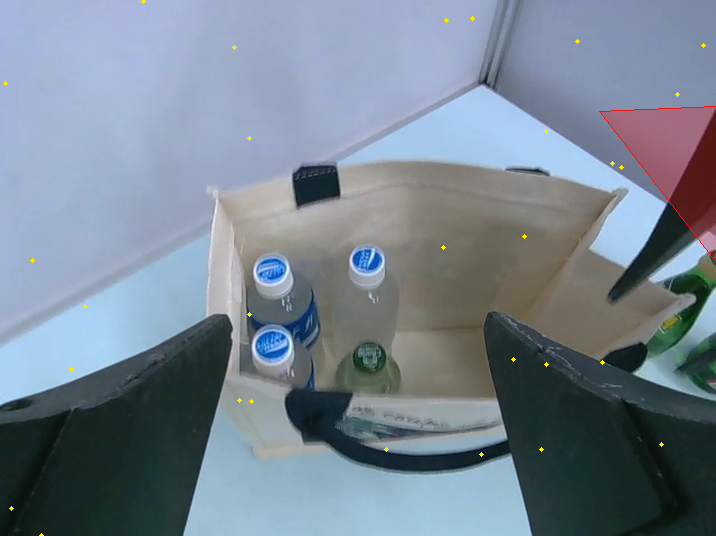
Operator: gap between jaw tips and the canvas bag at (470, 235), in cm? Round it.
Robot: approx. 30 centimeters
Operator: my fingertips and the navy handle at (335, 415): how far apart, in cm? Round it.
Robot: approx. 14 centimeters
